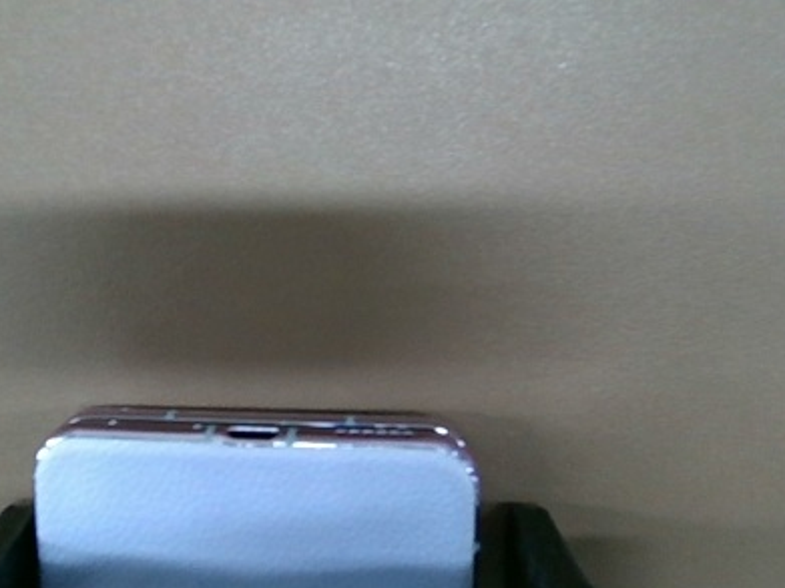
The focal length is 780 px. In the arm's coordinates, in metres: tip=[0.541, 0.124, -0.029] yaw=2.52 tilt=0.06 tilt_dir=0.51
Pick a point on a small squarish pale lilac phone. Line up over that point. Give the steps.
Small squarish pale lilac phone: at (257, 564)
Going straight down, the gripper lands at: (278, 525)
Gap right in the picture ≈ 0.001 m
Gap up in the picture ≈ 0.013 m, ignoring height (the point only appears below the landing spot because of the viewpoint)
Picture right, in the arm's axes = (cos(yaw), sin(yaw)) = (cos(2.52), sin(2.52)) = (-0.813, 0.582)
Picture up, in the arm's axes = (-sin(yaw), cos(yaw)) = (-0.582, -0.813)
Move = gap right × picture right + gap up × picture up = 0.001 × (-0.813, 0.582) + 0.013 × (-0.582, -0.813) = (-0.008, -0.010) m
Target = tip + move = (0.541, 0.124) + (-0.008, -0.010) = (0.533, 0.114) m
Length of the move = √((-0.008)² + (-0.010)²) = 0.013 m
Already lined up (within 0.02 m)? 0.013 < 0.02, so yes
